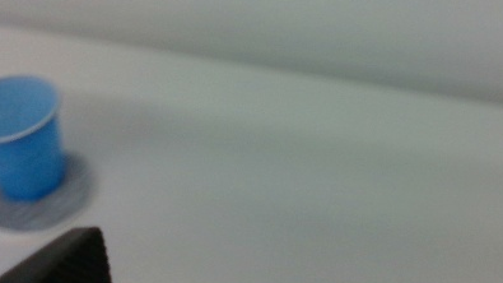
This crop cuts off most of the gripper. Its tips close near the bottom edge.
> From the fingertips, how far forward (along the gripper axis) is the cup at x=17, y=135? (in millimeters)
Close to 272 millimeters.
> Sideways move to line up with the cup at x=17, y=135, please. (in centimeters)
21.5 centimeters to the left.
